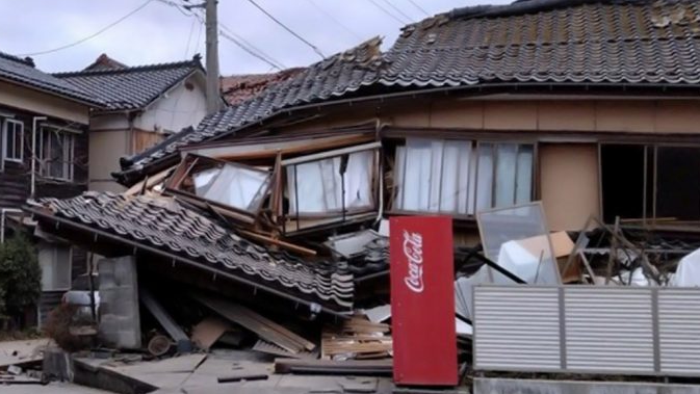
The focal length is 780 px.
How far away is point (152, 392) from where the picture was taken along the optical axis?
31.6ft

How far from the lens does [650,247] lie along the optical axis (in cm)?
1244

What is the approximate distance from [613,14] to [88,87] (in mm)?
16887

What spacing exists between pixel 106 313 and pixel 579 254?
23.9ft

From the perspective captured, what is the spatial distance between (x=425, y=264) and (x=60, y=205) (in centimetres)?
578

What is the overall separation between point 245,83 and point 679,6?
21358 mm

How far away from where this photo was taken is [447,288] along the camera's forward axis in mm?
9232

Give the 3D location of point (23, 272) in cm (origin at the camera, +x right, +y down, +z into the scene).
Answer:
(-789, 183, 1897)

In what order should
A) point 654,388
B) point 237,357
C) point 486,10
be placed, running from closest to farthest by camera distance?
point 654,388 < point 237,357 < point 486,10

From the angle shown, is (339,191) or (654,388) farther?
(339,191)

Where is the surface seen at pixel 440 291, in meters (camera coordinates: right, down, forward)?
(1.08, 1.12, 9.23)

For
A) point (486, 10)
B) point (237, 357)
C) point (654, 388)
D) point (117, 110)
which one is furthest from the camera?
point (117, 110)

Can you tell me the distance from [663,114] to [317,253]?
6.47 m

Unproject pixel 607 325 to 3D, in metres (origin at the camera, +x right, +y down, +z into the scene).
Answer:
(3.02, 1.51, 9.08)

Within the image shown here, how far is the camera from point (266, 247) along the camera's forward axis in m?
13.6

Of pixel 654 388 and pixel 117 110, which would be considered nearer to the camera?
pixel 654 388

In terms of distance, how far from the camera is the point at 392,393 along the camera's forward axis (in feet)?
30.3

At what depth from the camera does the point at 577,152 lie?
13.6m

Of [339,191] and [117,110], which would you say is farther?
[117,110]

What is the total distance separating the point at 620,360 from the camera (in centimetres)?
898

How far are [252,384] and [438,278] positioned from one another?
2685mm

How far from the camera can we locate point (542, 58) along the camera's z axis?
15.0 m

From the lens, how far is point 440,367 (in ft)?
30.0
